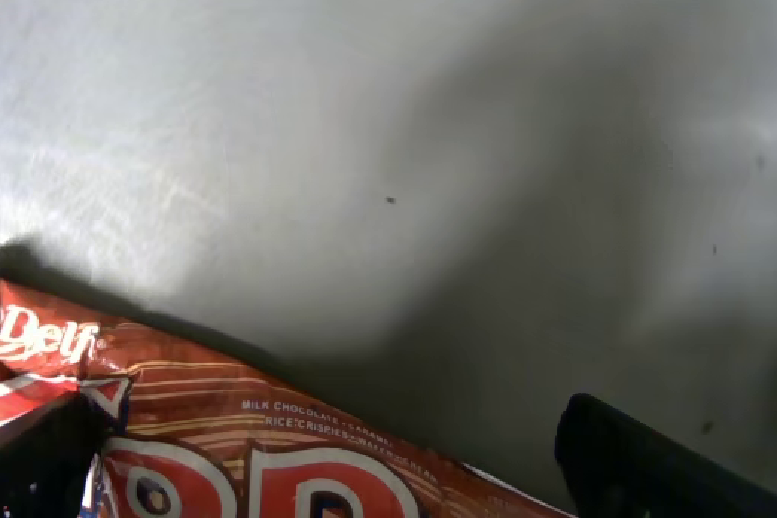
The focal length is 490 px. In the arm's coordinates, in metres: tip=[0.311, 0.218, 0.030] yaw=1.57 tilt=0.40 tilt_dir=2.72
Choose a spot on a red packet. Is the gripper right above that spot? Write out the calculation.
Red packet: at (215, 444)
Spot straight below the gripper: (316, 419)
Gap right in the picture ~ -0.019 m
Gap up in the picture ~ -0.004 m
Picture right, in the arm's axes = (cos(yaw), sin(yaw)) = (cos(1.57), sin(1.57)) = (0.001, 1.000)
Picture up, in the arm's axes = (-sin(yaw), cos(yaw)) = (-1.000, 0.001)
Move = gap right * picture right + gap up * picture up = -0.019 * (0.001, 1.000) + (-0.004) * (-1.000, 0.001) = (0.004, -0.019) m
Target = tip + move = (0.311, 0.218) + (0.004, -0.019) = (0.315, 0.199) m
Length of the move = sqrt(0.004**2 + (-0.019)**2) = 0.019 m
Lined up (within 0.02 m)? 0.019 < 0.02, so yes
